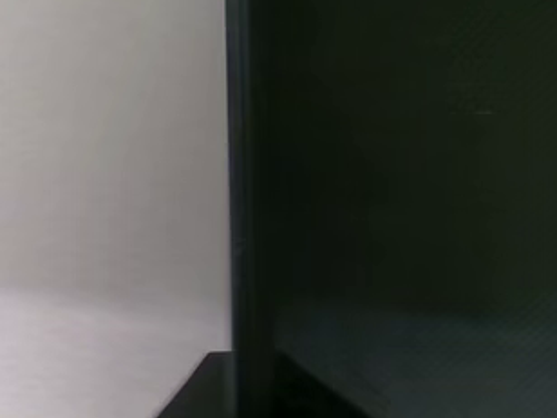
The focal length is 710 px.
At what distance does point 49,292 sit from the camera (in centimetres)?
13.1

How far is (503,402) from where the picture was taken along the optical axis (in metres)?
0.140

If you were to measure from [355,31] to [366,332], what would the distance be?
0.056 m

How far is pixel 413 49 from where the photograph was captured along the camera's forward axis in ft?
0.452

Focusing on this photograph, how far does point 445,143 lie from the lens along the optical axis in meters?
0.139

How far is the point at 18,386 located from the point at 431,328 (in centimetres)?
8.0

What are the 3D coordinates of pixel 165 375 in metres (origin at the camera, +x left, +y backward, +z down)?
(0.022, -0.133, 0.032)

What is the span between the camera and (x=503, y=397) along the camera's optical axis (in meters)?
0.141

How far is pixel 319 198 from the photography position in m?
0.137

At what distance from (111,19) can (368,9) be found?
4.7 cm

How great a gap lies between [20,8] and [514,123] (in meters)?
0.094

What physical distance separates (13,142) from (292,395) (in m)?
0.077

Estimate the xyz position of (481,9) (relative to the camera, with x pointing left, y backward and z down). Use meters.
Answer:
(-0.036, -0.138, -0.036)

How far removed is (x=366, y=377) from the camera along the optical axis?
13.8cm

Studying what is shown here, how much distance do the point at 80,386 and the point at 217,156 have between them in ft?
0.169

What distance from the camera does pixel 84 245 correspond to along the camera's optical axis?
5.16 inches

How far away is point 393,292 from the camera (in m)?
0.138

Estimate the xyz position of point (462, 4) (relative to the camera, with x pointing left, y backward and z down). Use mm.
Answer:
(-33, -138, -37)
